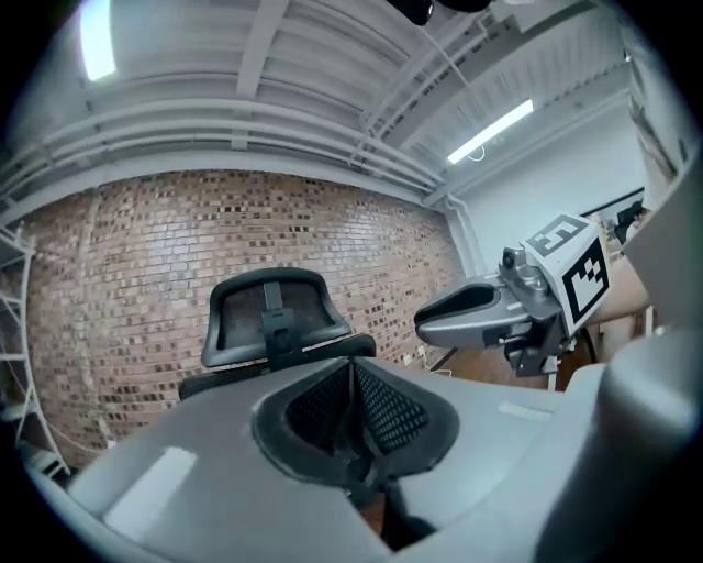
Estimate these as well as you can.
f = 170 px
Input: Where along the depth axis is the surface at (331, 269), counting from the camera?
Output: 1371 mm
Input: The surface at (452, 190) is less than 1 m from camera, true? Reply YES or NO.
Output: NO
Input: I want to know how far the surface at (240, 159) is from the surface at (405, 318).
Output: 2244 mm
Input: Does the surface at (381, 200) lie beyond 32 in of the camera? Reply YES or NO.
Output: YES
